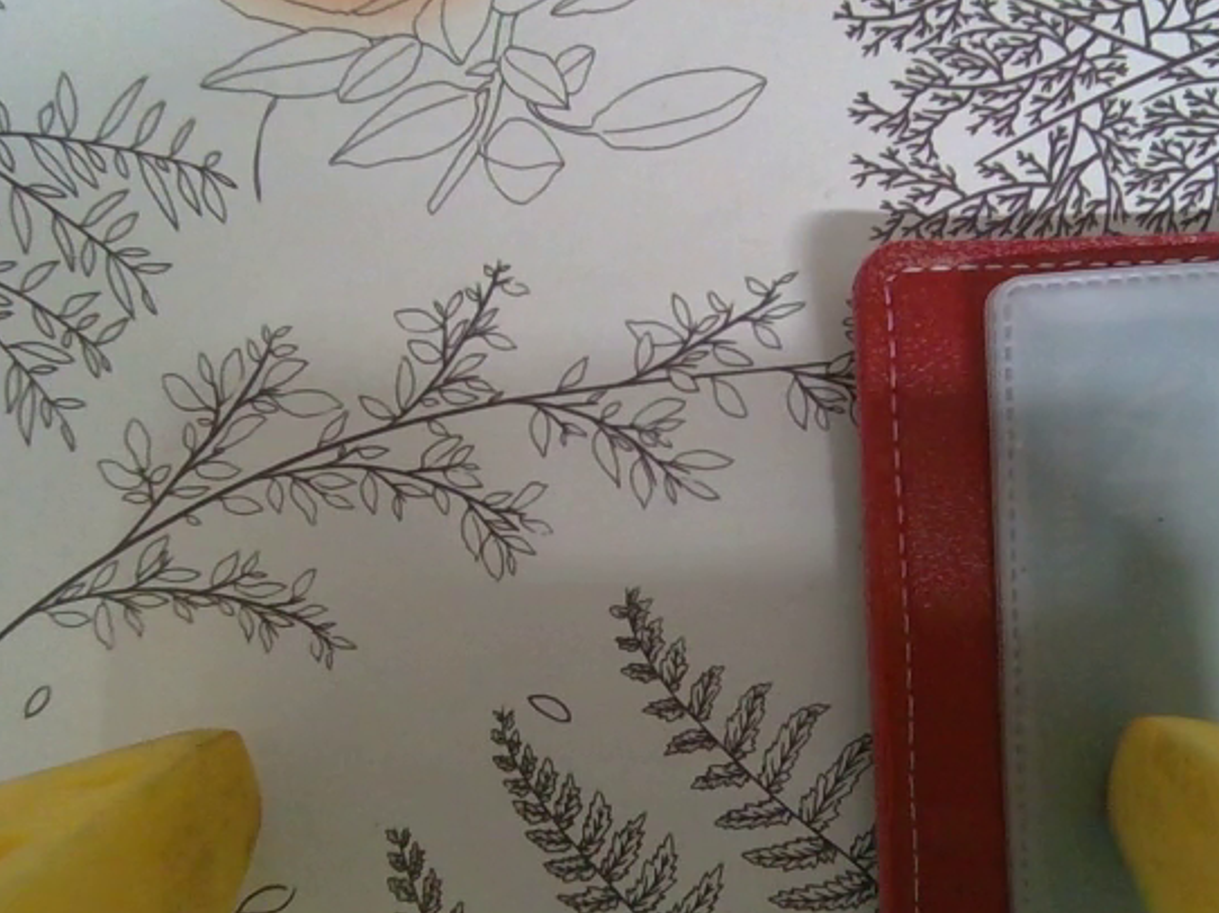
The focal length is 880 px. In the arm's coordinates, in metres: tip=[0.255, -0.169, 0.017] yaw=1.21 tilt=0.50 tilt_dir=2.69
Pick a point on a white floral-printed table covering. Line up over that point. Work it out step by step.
White floral-printed table covering: pixel (405, 250)
Spot straight below the gripper: (685, 748)
Gap right in the picture ≈ -0.031 m
Gap up in the picture ≈ 0.058 m
Picture right, in the arm's axes = (cos(yaw), sin(yaw)) = (cos(1.21), sin(1.21)) = (0.353, 0.936)
Picture up, in the arm's axes = (-sin(yaw), cos(yaw)) = (-0.936, 0.353)
Move = gap right * picture right + gap up * picture up = -0.031 * (0.353, 0.936) + 0.058 * (-0.936, 0.353) = (-0.065, -0.009) m
Target = tip + move = (0.255, -0.169) + (-0.065, -0.009) = (0.190, -0.178) m
Distance to move = sqrt((-0.065)^2 + (-0.009)^2) = 0.066 m
Already lined up (within 0.02 m)? 0.066 >= 0.02, so no
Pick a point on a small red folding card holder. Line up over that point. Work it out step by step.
Small red folding card holder: pixel (920, 295)
Spot straight below the gripper: (685, 748)
Gap right in the picture ≈ 0.026 m
Gap up in the picture ≈ 0.049 m
Picture right, in the arm's axes = (cos(yaw), sin(yaw)) = (cos(1.21), sin(1.21)) = (0.353, 0.936)
Picture up, in the arm's axes = (-sin(yaw), cos(yaw)) = (-0.936, 0.353)
Move = gap right * picture right + gap up * picture up = 0.026 * (0.353, 0.936) + 0.049 * (-0.936, 0.353) = (-0.037, 0.042) m
Target = tip + move = (0.255, -0.169) + (-0.037, 0.042) = (0.218, -0.127) m
Distance to move = sqrt((-0.037)^2 + 0.042^2) = 0.056 m
Already lined up (within 0.02 m)? 0.056 >= 0.02, so no
